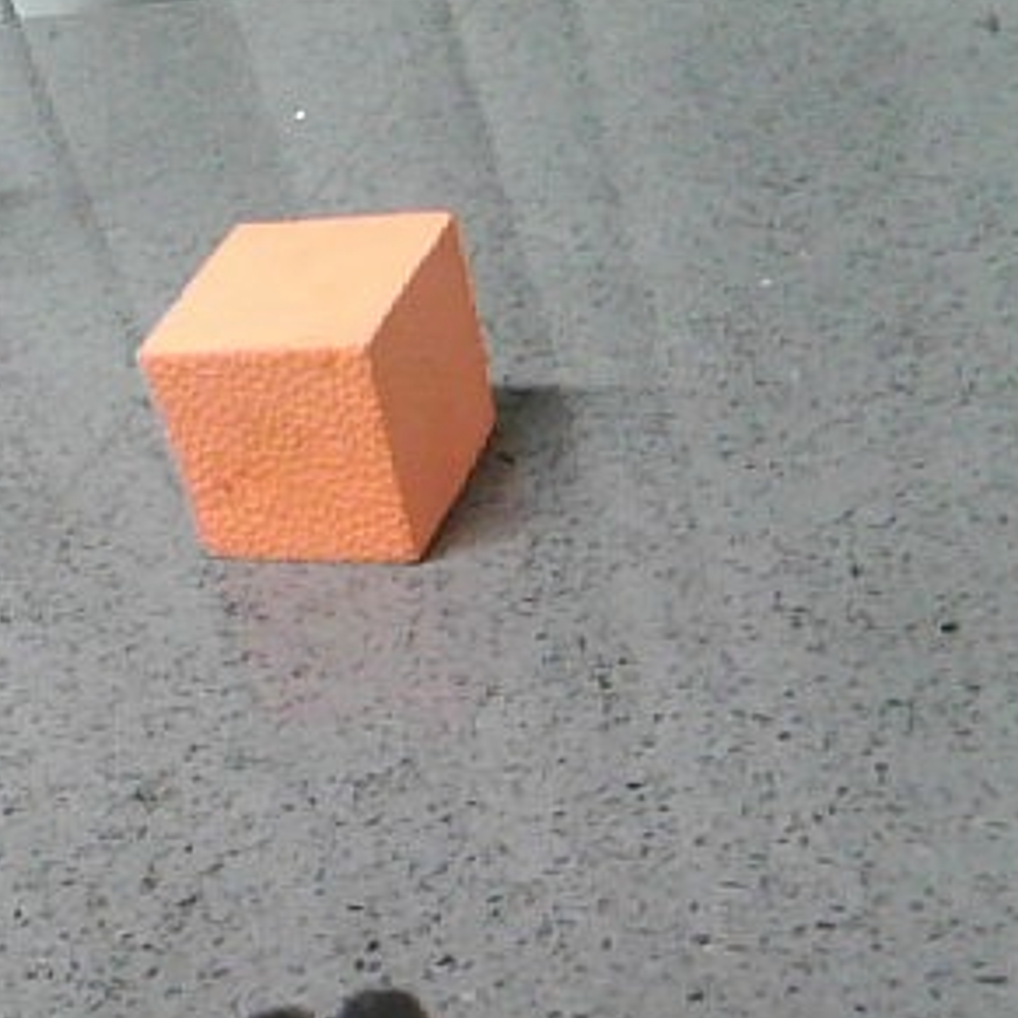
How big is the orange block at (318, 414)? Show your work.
True size ≈ 8.2 cm
Edges: (306, 223), (328, 558)
Size in the image = √((328 − 306)² + (558 − 223)²) = 336 px
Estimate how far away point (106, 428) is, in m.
0.49
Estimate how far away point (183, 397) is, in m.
0.40
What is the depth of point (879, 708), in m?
0.33
